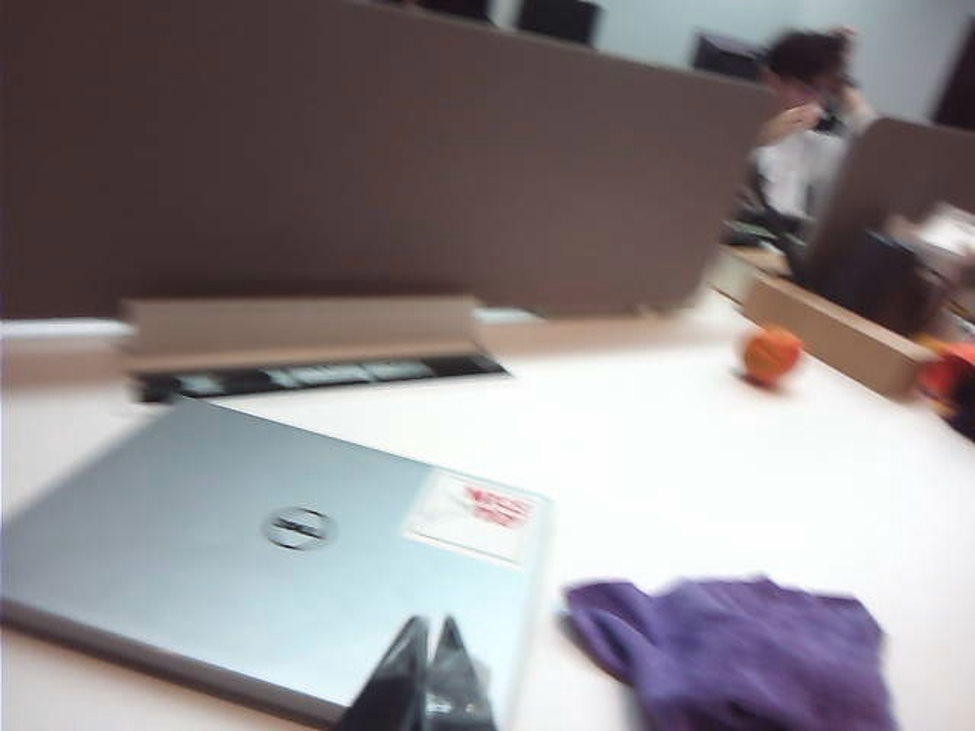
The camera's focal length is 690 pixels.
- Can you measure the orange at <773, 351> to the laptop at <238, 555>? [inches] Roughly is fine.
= 27
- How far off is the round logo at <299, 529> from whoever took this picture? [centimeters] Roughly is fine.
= 47
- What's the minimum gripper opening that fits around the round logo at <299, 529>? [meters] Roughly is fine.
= 0.05
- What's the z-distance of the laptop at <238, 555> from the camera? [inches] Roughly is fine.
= 17
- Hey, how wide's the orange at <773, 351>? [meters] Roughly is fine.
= 0.07
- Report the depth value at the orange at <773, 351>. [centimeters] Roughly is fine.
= 87
